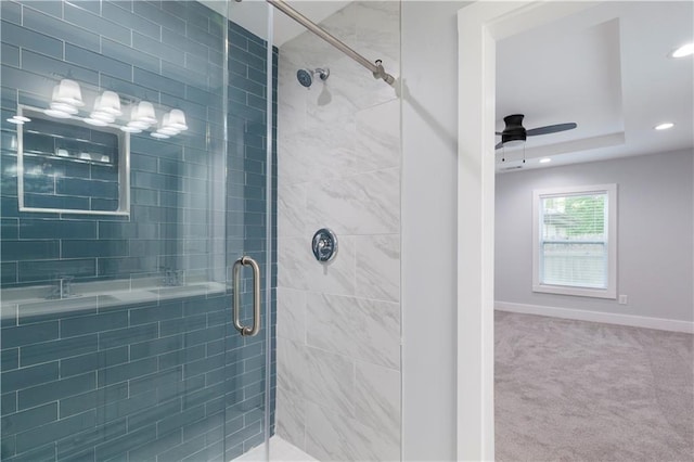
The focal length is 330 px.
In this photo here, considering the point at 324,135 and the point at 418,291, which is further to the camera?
the point at 324,135

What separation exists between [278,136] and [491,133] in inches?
55.8

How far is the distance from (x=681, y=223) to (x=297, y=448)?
19.1 feet

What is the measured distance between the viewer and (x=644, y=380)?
3152 millimetres

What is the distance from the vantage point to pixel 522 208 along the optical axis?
6031mm

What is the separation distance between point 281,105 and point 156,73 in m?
0.78

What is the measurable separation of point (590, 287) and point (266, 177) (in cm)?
559

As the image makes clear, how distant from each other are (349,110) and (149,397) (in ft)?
5.89

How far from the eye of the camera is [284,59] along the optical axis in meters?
2.26

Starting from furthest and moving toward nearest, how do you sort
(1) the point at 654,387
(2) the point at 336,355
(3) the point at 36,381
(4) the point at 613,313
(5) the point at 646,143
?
(4) the point at 613,313, (5) the point at 646,143, (1) the point at 654,387, (2) the point at 336,355, (3) the point at 36,381

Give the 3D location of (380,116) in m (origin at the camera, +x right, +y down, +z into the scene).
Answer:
(0.17, -0.59, 1.71)

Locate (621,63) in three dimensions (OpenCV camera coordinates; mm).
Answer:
(1888, -1150, 2299)

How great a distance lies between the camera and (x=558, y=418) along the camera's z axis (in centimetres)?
247

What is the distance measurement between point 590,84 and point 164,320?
3.68 meters

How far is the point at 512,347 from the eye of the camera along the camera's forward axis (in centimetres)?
411

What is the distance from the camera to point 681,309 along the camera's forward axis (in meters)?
4.66

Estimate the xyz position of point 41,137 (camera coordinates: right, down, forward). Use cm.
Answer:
(-124, -38, 136)

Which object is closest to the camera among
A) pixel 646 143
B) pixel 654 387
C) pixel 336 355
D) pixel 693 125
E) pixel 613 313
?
pixel 336 355

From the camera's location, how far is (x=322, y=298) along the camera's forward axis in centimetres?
197

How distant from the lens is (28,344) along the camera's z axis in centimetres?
134

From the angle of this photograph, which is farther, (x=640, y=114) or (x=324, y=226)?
(x=640, y=114)

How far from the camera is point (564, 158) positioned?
5.16 metres

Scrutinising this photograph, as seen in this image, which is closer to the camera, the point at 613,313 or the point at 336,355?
the point at 336,355
